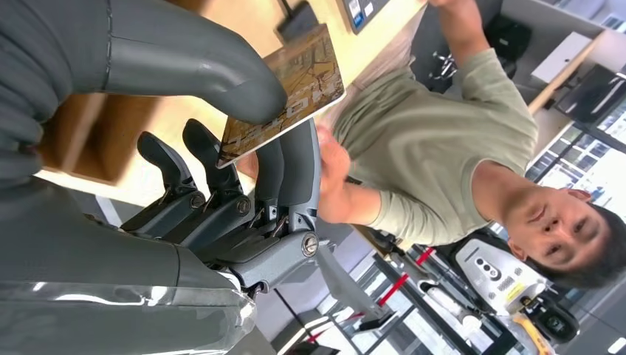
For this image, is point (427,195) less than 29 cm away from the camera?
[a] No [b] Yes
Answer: a
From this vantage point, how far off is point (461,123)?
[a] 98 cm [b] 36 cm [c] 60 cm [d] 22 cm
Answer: c
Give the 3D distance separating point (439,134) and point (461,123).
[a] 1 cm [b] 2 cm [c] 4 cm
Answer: c
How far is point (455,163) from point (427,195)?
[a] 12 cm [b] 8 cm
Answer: b
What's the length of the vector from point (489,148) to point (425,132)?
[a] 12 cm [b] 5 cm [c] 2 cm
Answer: a
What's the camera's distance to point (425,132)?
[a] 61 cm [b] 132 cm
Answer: a
